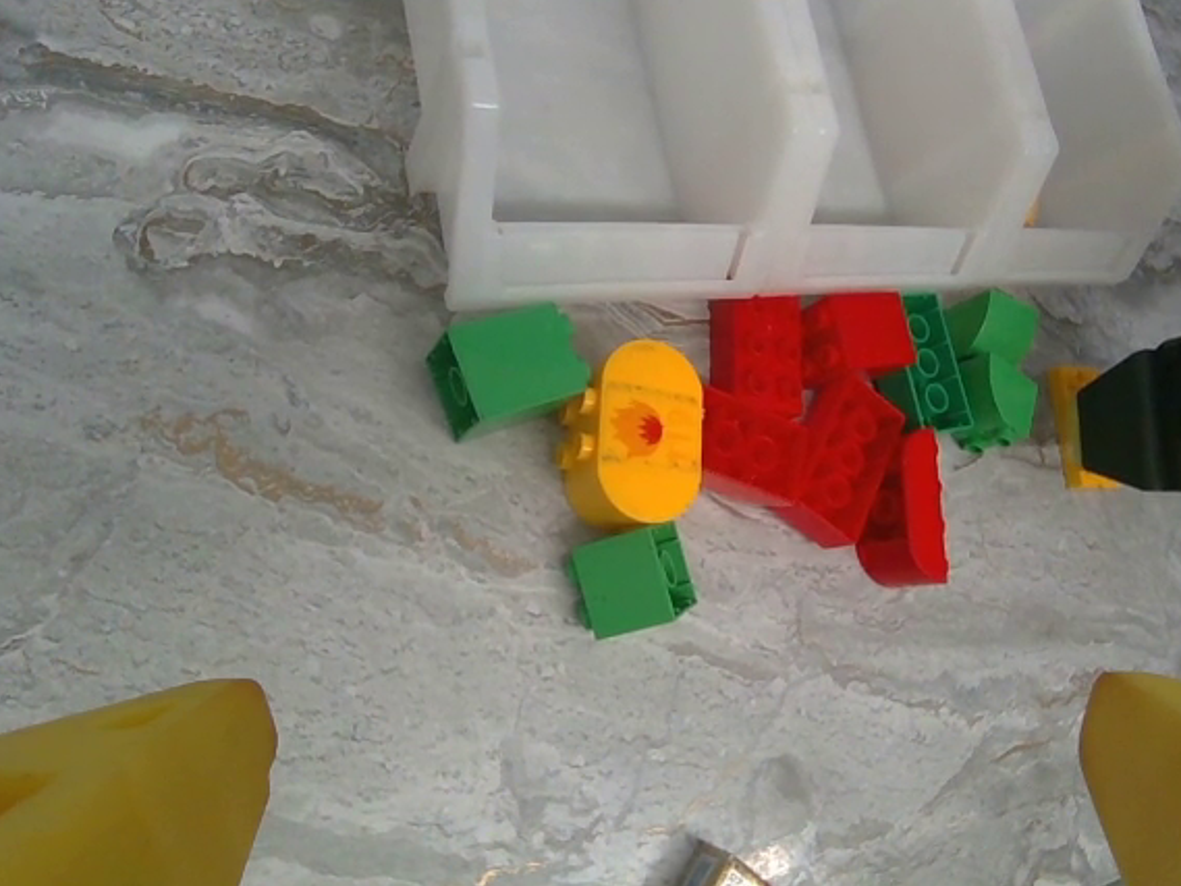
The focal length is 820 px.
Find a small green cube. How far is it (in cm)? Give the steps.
Position in the image: (632, 582)
Endpoints: (618, 533), (645, 627)
Size in the image = √((645 − 618)² + (627 − 533)²) = 98 px
True size ≈ 3.2 cm
Distance = focal length × true size ÷ size in the image = 820 × 3.2 ÷ 98 = 26.8 cm
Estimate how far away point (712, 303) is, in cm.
33.0
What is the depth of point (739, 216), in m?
0.301
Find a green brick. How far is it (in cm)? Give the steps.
Position in the image: (505, 366)
Endpoints: (436, 388), (572, 342)
Size in the image = √((572 − 436)² + (388 − 342)²) = 144 px
True size ≈ 4.9 cm
Distance = focal length × true size ÷ size in the image = 820 × 4.9 ÷ 144 = 27.9 cm
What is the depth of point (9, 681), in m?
0.206
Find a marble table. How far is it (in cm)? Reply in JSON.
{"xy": [239, 542], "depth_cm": 23.8}
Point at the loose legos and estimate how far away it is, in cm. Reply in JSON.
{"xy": [808, 449], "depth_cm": 31.3}
